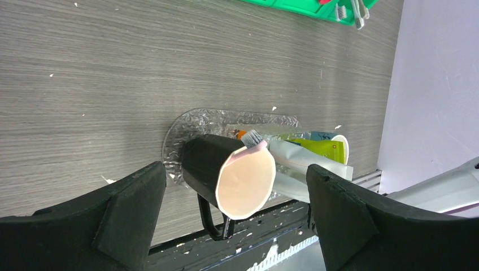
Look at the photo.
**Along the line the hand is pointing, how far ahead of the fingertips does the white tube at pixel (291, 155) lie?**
10.2 centimeters from the fingertips.

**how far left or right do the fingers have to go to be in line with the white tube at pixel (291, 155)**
7.0 centimeters to the right.

